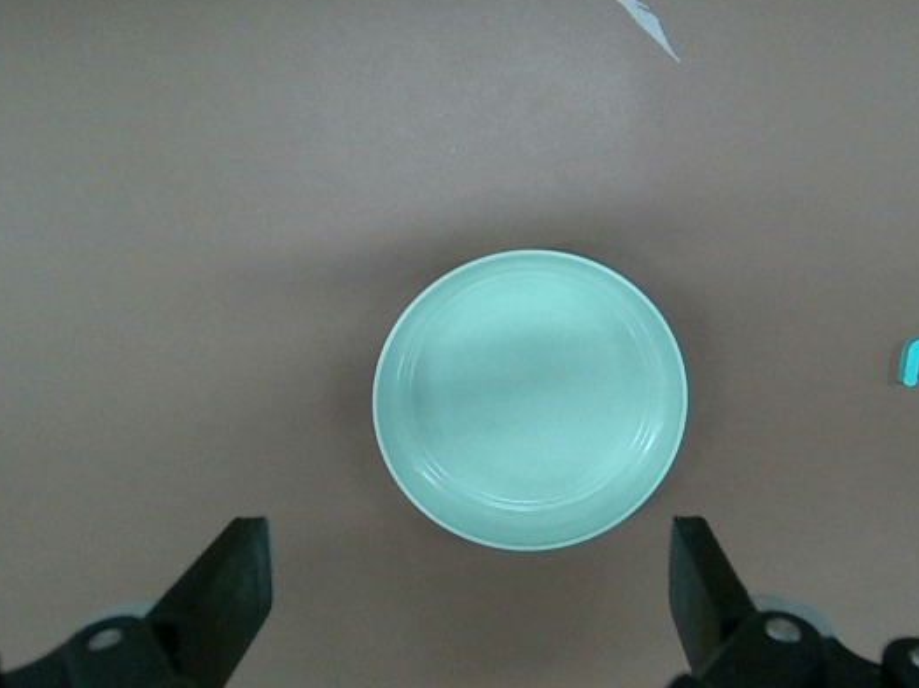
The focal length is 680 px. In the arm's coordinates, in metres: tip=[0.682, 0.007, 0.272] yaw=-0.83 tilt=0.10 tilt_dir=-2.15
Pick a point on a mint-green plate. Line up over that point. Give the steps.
Mint-green plate: at (531, 391)
Where the gripper would land: (488, 293)
Gap right in the picture ≈ 0.027 m
Gap up in the picture ≈ -0.067 m
Picture right, in the arm's axes = (cos(yaw), sin(yaw)) = (cos(-0.83), sin(-0.83)) = (0.675, -0.738)
Picture up, in the arm's axes = (-sin(yaw), cos(yaw)) = (0.738, 0.675)
Move = gap right · picture right + gap up · picture up = 0.027 · (0.675, -0.738) + (-0.067) · (0.738, 0.675) = (-0.031, -0.065) m
Goal = tip + move = (0.682, 0.007) + (-0.031, -0.065) = (0.651, -0.058) m
Length of the move = √((-0.031)² + (-0.065)²) = 0.072 m
Lined up before moving (within 0.02 m)? 0.072 ≥ 0.02, so no
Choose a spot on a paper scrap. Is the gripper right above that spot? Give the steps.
Paper scrap: at (627, 0)
Where the gripper would land: (488, 293)
Gap right in the picture ≈ 0.090 m
Gap up in the picture ≈ 0.178 m
Picture right, in the arm's axes = (cos(yaw), sin(yaw)) = (cos(-0.83), sin(-0.83)) = (0.675, -0.738)
Picture up, in the arm's axes = (-sin(yaw), cos(yaw)) = (0.738, 0.675)
Move = gap right · picture right + gap up · picture up = 0.090 · (0.675, -0.738) + 0.178 · (0.738, 0.675) = (0.192, 0.054) m
Goal = tip + move = (0.682, 0.007) + (0.192, 0.054) = (0.874, 0.061) m
Length of the move = √(0.192² + 0.054²) = 0.199 m
Lined up (within 0.02 m)? 0.199 ≥ 0.02, so no
